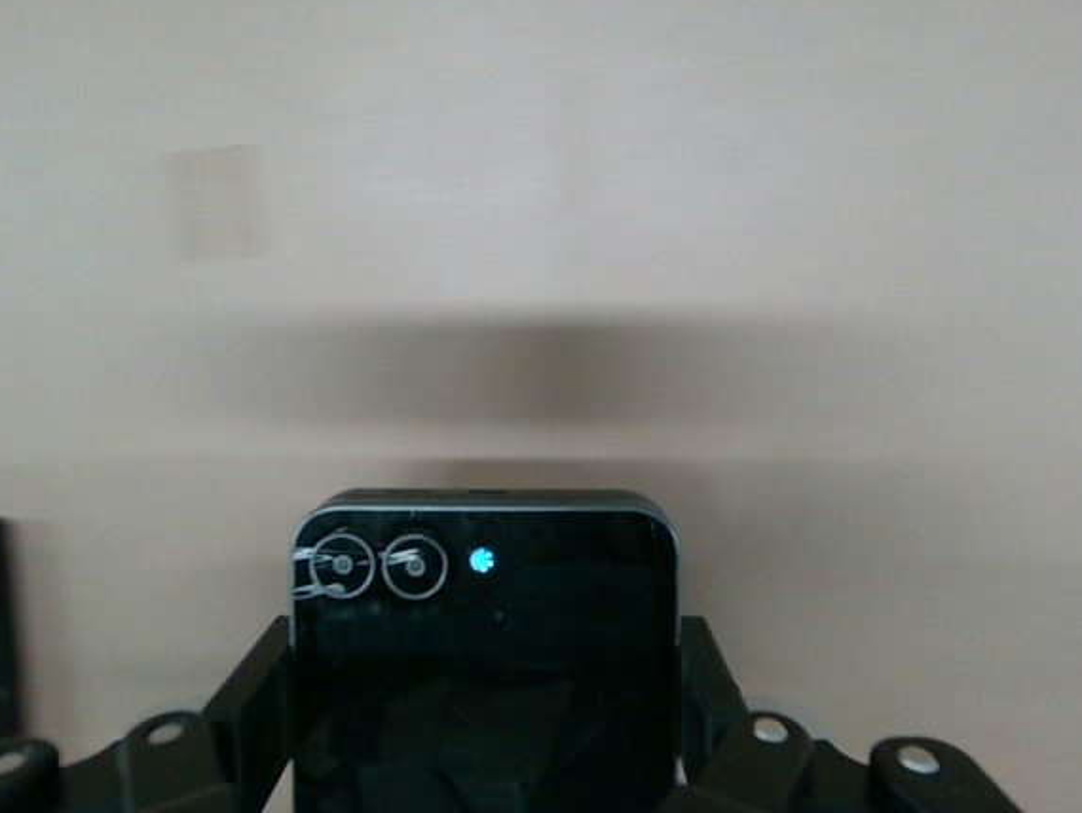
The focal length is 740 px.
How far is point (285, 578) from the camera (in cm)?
21.3
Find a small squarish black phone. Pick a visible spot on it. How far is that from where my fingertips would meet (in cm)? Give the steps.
Where the fingertips would meet: at (489, 643), depth ≈ 16.4 cm
Small squarish black phone: at (485, 633), depth ≈ 12.4 cm
Ahead = object depth - fingertip depth = 12.4 - 16.4 = -4.0 cm
Right of the fingertips ≈ 0.2 cm
Down from the fingertips ≈ -1.7 cm
Distance = sqrt(ahead^2 + right^2 + down^2) = sqrt((-4.0)^2 + 0.2^2 + (-1.7)^2) = 4.4 cm
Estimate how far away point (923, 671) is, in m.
0.210
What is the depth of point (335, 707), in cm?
12.6
